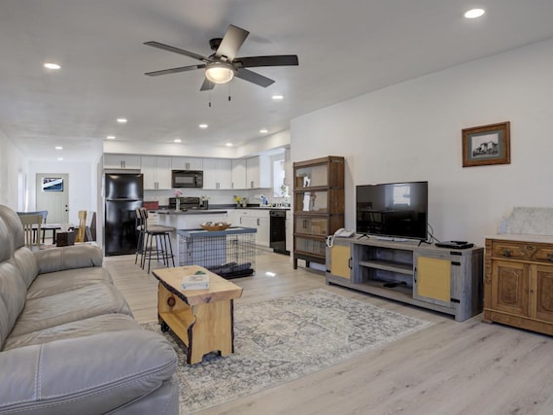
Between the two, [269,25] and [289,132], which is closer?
[269,25]

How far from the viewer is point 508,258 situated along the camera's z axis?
2.95m

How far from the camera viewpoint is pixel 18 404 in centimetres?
88

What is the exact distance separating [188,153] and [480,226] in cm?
670

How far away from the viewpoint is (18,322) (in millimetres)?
1943

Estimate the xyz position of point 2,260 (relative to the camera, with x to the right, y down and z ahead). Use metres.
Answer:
(-1.63, 0.32, 2.16)

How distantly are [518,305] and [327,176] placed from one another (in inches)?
109

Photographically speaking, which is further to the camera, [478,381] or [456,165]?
[456,165]

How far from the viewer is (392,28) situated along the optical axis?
287cm

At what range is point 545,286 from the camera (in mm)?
2754

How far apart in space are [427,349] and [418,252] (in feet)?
3.83

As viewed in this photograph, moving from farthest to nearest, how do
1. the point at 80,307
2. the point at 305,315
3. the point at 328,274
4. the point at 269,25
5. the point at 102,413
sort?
the point at 328,274, the point at 305,315, the point at 269,25, the point at 80,307, the point at 102,413

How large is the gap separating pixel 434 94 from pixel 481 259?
1.86 m

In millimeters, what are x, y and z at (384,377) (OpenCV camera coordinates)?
(681, 1071, 2204)

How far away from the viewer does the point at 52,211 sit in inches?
487

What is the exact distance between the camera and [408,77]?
4046mm

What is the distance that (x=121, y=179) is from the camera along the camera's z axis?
7528 mm

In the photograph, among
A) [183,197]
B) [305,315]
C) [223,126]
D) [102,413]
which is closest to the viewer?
[102,413]

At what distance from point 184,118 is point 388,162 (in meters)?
3.42

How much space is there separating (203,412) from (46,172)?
1295 cm

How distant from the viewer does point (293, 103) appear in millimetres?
5064

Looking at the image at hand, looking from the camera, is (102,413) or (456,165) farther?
(456,165)

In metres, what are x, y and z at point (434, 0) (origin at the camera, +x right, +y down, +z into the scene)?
(1.12, -1.46, 2.46)
